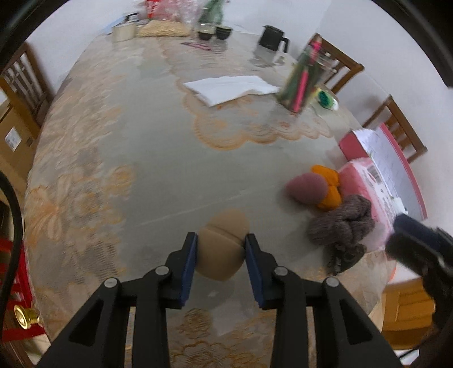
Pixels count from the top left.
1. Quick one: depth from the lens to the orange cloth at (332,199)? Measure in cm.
about 18.9 cm
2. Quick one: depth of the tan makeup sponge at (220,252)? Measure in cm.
about 11.1 cm
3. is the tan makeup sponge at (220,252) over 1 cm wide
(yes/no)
yes
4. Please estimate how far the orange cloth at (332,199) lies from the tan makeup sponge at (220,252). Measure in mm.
about 168 mm
